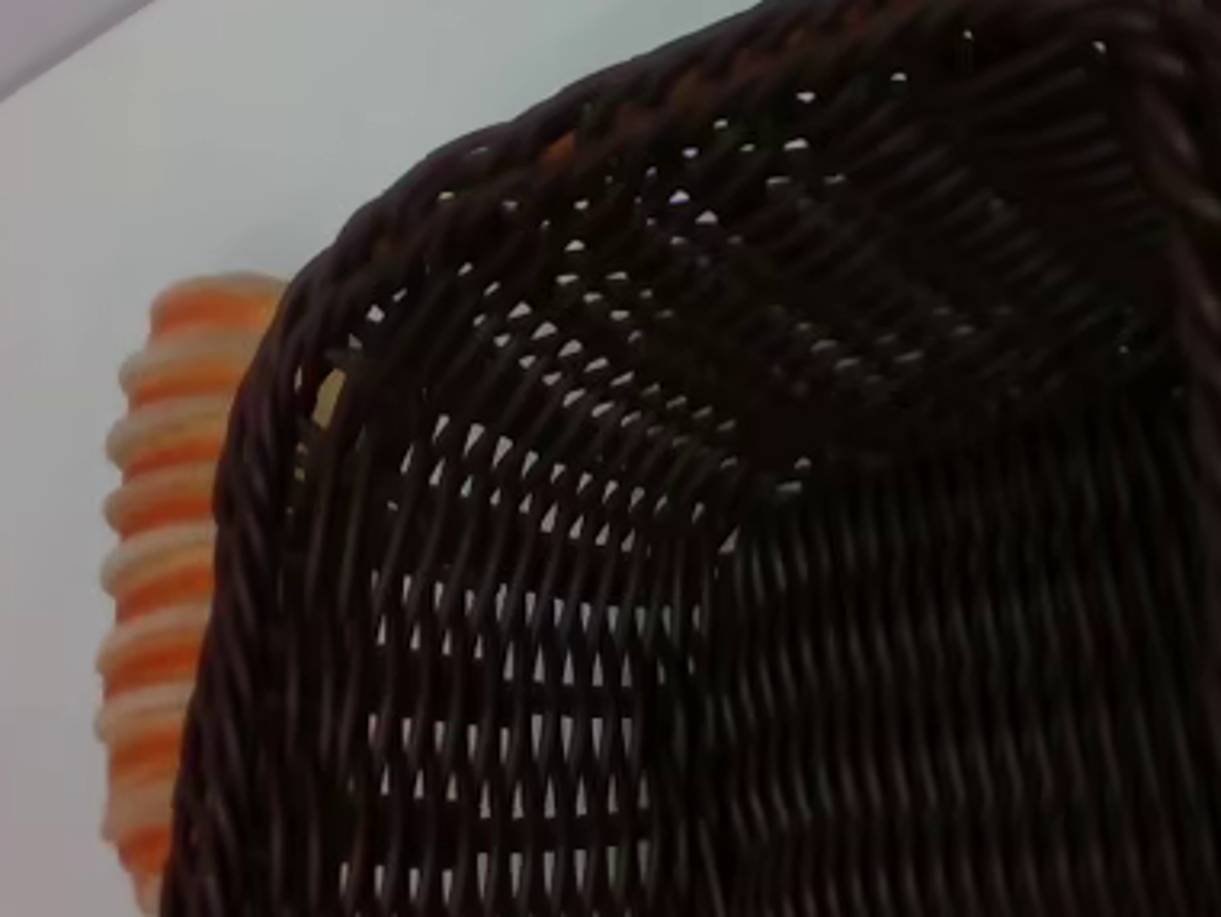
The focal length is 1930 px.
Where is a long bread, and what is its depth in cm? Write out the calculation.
Position in the image: (181, 543)
Edge pixels: (103, 820), (214, 277)
Span in pixels = sqrt((214 - 103)^2 + (820 - 277)^2) = 554 px
Real span: about 12.3 cm
Distance from the camera = focal length * real span / span in pixels = 1930 * 12.3 / 554 = 42.9 cm
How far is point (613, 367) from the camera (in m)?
0.317
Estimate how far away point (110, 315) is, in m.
0.537
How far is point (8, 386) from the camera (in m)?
0.564
